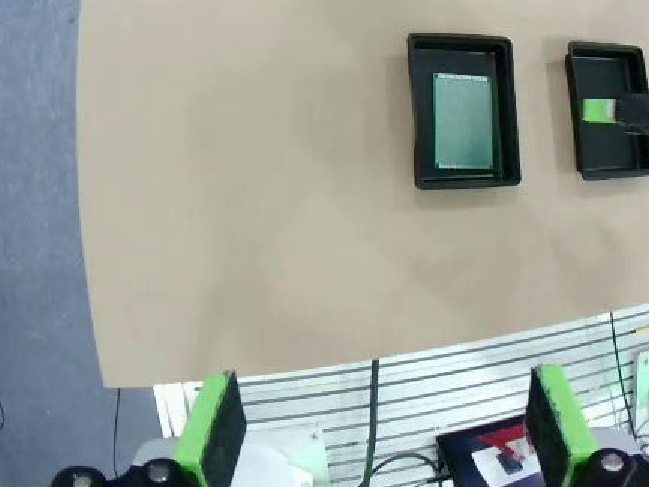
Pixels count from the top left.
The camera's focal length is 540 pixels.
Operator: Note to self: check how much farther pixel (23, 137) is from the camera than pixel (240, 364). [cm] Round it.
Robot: 74 centimetres
